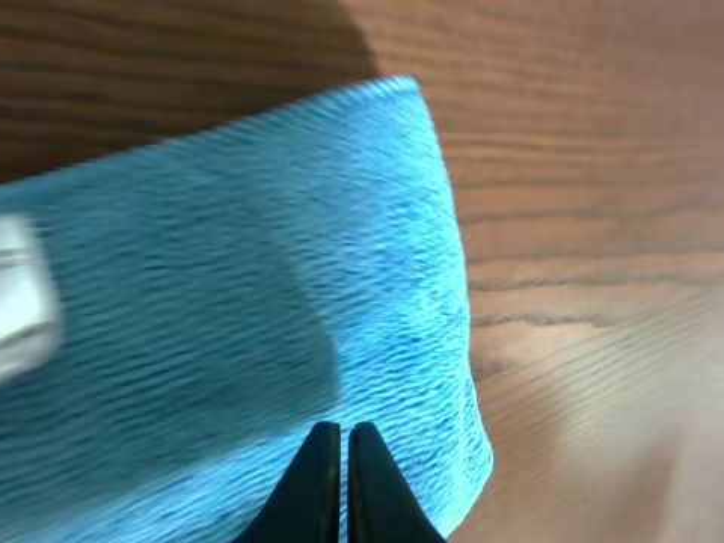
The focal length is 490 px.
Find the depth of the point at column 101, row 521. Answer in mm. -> approximately 81 mm
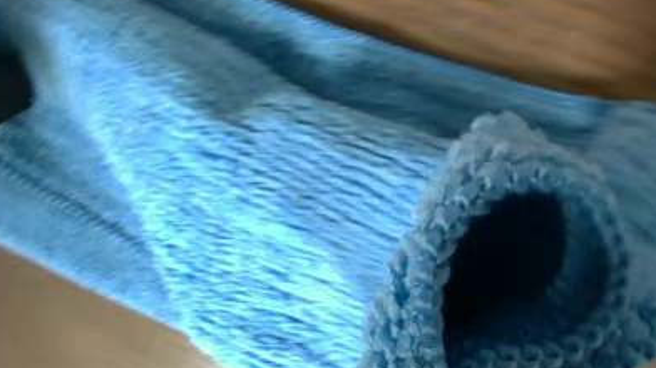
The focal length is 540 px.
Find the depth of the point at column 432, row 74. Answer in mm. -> approximately 155 mm
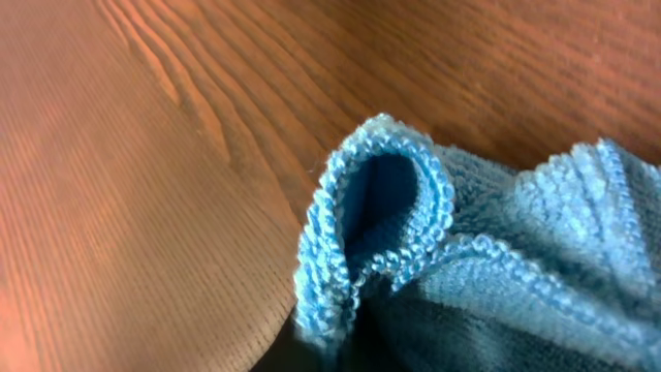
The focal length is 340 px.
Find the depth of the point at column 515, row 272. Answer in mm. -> approximately 95 mm
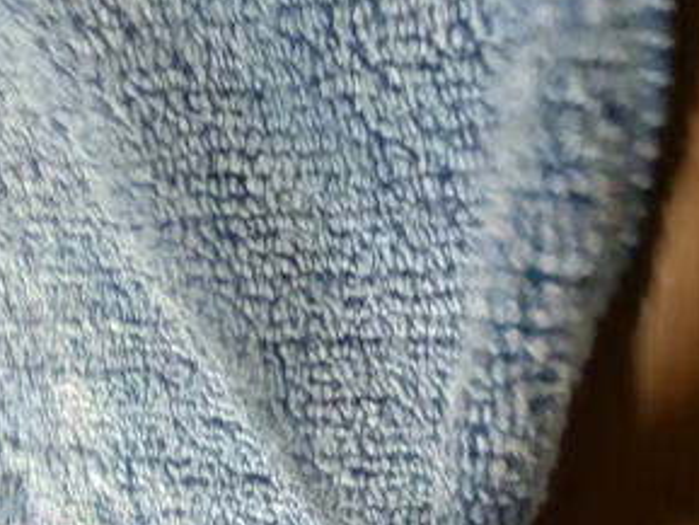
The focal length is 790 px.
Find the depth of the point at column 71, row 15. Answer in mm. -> approximately 106 mm
